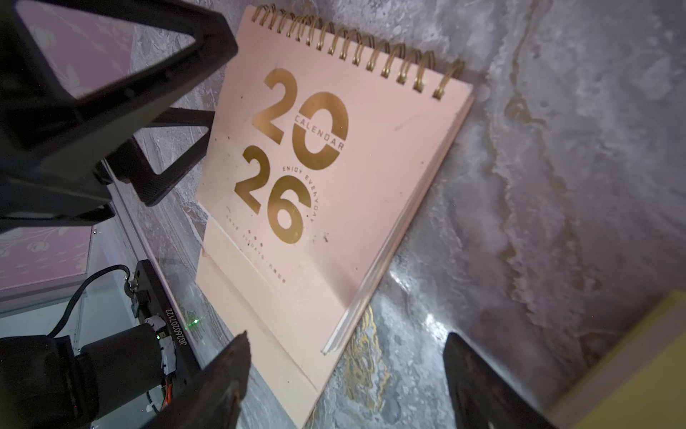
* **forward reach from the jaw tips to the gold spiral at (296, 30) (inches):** 3.9
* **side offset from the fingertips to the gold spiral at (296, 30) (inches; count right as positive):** -1.1
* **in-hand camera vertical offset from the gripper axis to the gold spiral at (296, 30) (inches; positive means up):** 4.4
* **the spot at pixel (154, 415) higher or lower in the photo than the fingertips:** lower
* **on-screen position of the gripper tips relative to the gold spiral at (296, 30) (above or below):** below
